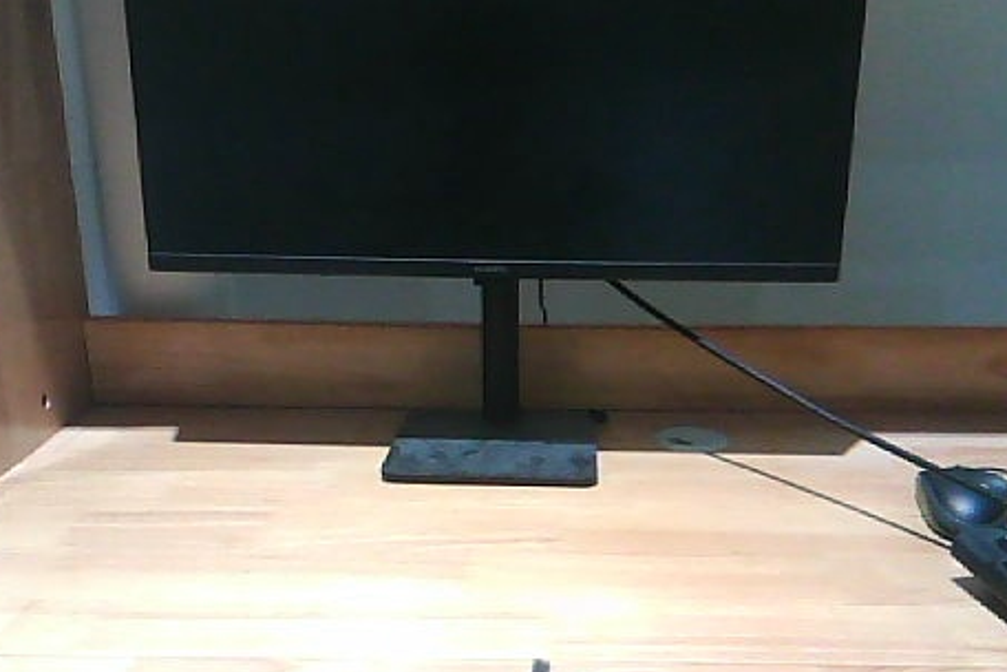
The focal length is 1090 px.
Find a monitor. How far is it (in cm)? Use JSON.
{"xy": [491, 129], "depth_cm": 81.8}
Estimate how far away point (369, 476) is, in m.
0.873
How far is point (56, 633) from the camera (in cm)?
63.0
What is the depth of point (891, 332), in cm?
103.1
